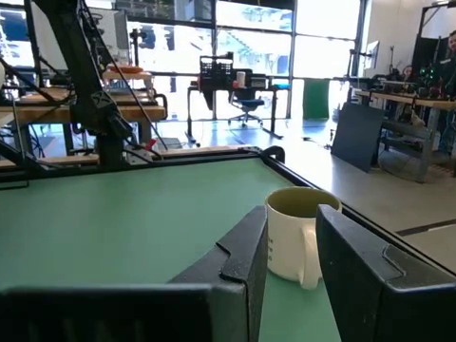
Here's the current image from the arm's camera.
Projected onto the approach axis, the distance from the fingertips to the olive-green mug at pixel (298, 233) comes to 8 inches.
